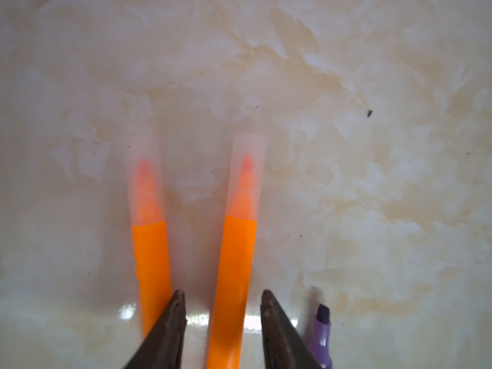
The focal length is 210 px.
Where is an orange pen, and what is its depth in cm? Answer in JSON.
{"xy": [246, 168], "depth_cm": 10.2}
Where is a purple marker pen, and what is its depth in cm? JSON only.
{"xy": [318, 343], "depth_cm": 10.4}
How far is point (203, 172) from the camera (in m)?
0.103
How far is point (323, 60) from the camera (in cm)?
10.5
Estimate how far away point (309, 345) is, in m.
0.108
